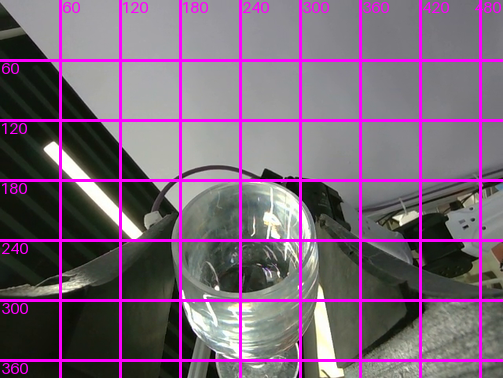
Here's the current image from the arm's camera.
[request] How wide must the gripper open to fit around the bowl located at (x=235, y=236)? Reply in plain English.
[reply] A gripper closing on the bowl located at (x=235, y=236) needs an opening of about 2.3 inches.
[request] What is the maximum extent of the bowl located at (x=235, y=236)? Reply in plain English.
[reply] Judging from the image, the bowl located at (x=235, y=236) is about 3.4 inches long.
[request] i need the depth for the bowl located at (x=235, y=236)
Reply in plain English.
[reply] From the viewpoint of this photo, the bowl located at (x=235, y=236) is 6.9 inches away.
